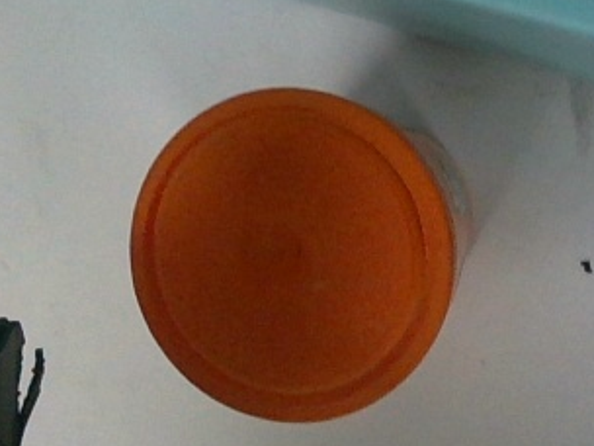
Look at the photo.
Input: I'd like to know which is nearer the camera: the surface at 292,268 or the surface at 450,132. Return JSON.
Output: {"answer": "surface at 292,268"}
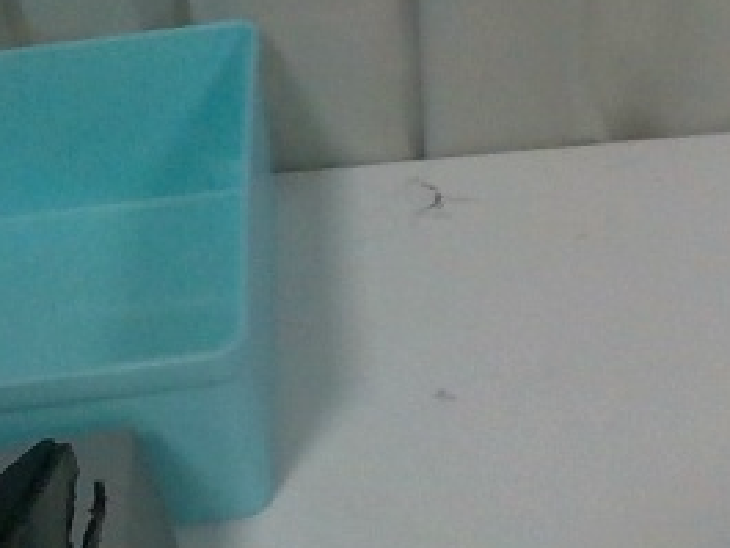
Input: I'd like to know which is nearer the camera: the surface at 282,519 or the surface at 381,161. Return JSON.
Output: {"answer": "surface at 282,519"}
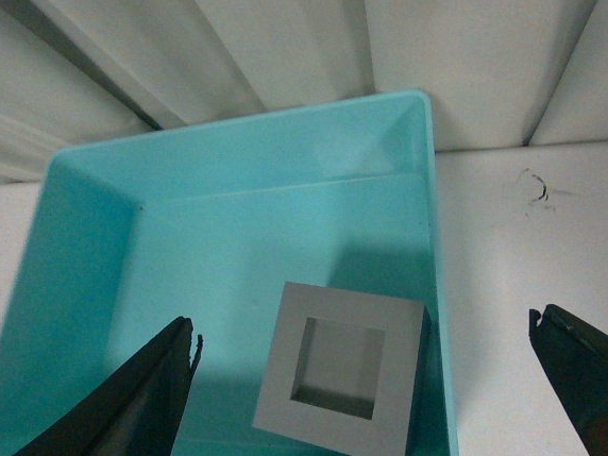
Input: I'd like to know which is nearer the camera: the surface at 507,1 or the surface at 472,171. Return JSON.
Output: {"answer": "surface at 507,1"}
